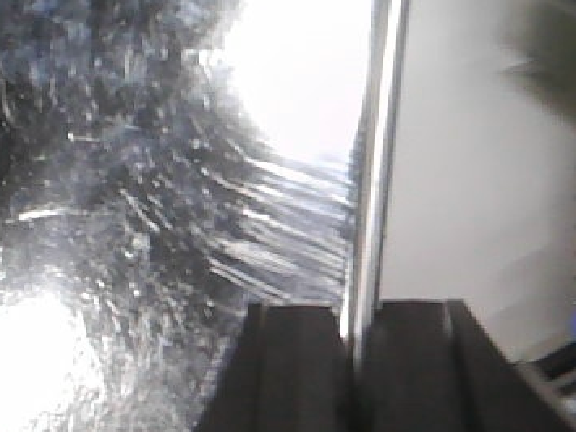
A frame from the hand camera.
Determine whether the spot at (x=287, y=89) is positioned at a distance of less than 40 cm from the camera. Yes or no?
Yes
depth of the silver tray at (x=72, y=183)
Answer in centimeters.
19.1 cm
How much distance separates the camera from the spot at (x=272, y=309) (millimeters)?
116 mm
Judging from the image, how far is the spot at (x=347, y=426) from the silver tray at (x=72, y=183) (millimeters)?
118 mm
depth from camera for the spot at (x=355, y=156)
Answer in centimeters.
17.0 cm
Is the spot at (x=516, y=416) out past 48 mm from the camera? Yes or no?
Yes
